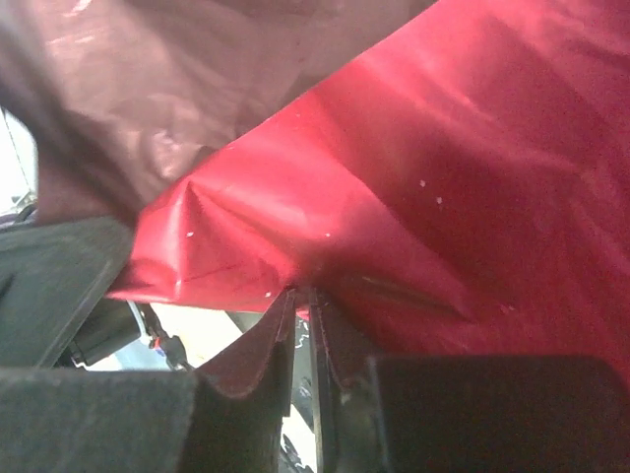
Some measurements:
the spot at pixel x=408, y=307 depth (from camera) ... 5 inches
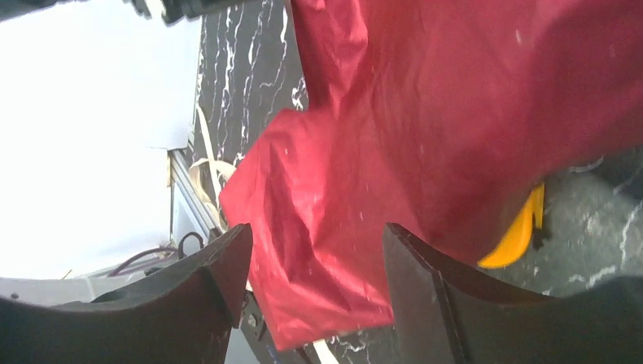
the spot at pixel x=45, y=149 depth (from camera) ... 23 inches
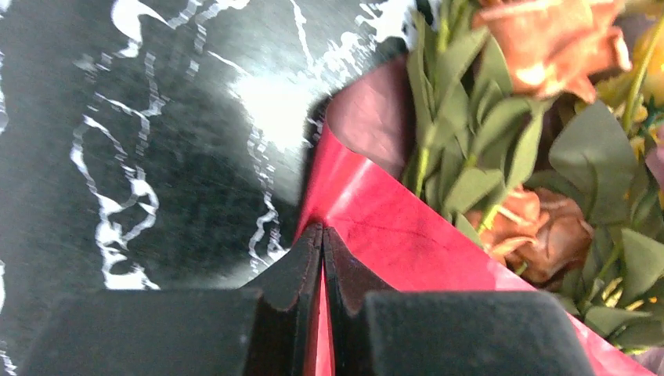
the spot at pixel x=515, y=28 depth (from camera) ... 4 inches
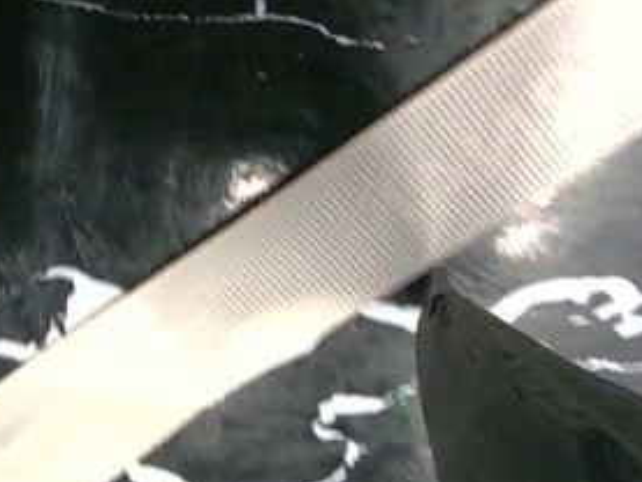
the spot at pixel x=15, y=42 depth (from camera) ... 5 inches
